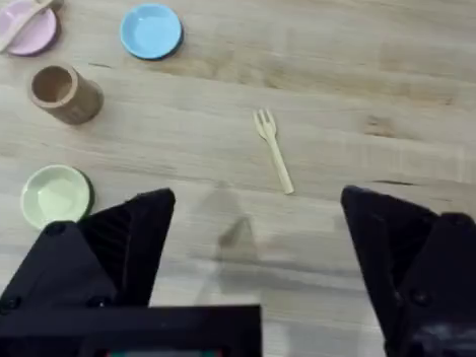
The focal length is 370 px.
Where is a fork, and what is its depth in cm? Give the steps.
Pixel: (265, 122)
Opposite edges: (260, 110), (288, 192)
Apparent span = √((288 − 260)² + (192 − 110)²) = 87 px
Physical span ≈ 11.1 cm
Distance from the camera = focal length × physical span / apparent span = 370 × 11.1 / 87 = 47.2 cm
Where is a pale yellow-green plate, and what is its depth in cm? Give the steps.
Pixel: (55, 196)
Opposite edges: (22, 202), (89, 187)
Apparent span = √((89 − 22)² + (202 − 187)²) = 69 px
Physical span ≈ 8.0 cm
Distance from the camera = focal length × physical span / apparent span = 370 × 8.0 / 69 = 42.9 cm
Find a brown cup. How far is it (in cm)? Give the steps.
Pixel: (66, 94)
Opposite edges: (52, 115), (78, 73)
Apparent span = √((78 − 52)² + (115 − 73)²) = 49 px
Physical span ≈ 5.8 cm
Distance from the camera = focal length × physical span / apparent span = 370 × 5.8 / 49 = 43.8 cm
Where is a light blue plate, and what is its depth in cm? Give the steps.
Pixel: (150, 27)
Opposite edges: (120, 31), (182, 31)
Apparent span = 182 − 120 = 62 px
Physical span ≈ 8.0 cm
Distance from the camera = focal length × physical span / apparent span = 370 × 8.0 / 62 = 47.7 cm
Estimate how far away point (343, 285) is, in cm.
43.7
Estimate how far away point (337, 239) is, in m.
0.447
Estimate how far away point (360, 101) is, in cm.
48.4
